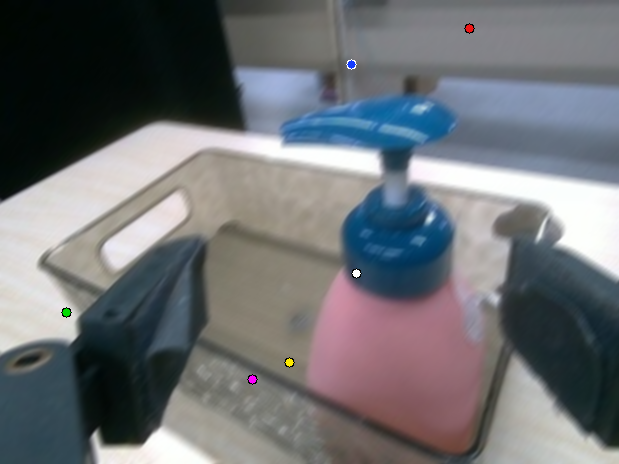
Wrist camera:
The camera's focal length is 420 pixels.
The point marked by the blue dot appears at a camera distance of 172.9 centimetres.
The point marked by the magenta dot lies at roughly 17.9 centimetres from the camera.
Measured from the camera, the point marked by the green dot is 33.2 centimetres away.
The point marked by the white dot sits 14.3 centimetres from the camera.
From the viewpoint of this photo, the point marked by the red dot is 143.1 centimetres away.
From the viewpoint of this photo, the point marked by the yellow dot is 26.6 centimetres away.
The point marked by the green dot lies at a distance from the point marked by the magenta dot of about 22.7 centimetres.
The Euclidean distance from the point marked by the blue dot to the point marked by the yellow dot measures 166.5 centimetres.
